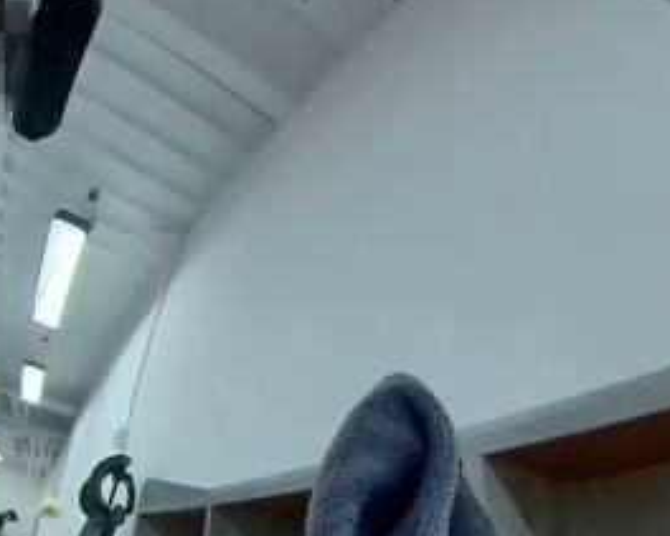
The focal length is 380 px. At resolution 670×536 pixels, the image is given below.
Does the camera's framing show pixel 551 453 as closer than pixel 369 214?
Yes

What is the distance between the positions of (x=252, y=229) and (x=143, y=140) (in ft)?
3.29

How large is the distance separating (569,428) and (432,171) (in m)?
0.49

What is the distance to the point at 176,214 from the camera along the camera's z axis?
2.04 meters

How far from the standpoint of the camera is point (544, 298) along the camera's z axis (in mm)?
322

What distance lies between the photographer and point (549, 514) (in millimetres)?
195

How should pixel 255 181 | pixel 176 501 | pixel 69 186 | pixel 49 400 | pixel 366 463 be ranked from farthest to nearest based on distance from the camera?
pixel 49 400 > pixel 69 186 > pixel 255 181 > pixel 176 501 > pixel 366 463

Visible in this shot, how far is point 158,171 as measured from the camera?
1857 millimetres

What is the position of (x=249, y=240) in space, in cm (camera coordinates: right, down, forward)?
(-23.8, -8.2, 110.6)

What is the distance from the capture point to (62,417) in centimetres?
353.7

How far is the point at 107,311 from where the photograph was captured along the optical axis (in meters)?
2.57

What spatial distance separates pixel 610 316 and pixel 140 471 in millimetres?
1209

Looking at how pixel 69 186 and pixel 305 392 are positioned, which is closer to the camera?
pixel 305 392

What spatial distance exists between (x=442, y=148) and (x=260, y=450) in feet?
1.78

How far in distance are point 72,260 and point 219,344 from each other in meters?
1.52

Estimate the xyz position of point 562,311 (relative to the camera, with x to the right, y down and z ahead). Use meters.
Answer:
(0.196, 0.029, 0.301)

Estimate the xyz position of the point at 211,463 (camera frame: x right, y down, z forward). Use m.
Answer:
(-0.242, 0.354, 0.646)

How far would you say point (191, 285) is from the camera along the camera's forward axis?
1442mm

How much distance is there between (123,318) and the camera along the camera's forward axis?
262.4 cm

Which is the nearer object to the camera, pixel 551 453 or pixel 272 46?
pixel 551 453

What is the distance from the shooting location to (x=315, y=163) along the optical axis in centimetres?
100.3

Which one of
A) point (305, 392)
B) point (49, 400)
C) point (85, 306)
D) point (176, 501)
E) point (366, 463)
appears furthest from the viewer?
point (49, 400)

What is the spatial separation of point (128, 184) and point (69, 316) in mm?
1380
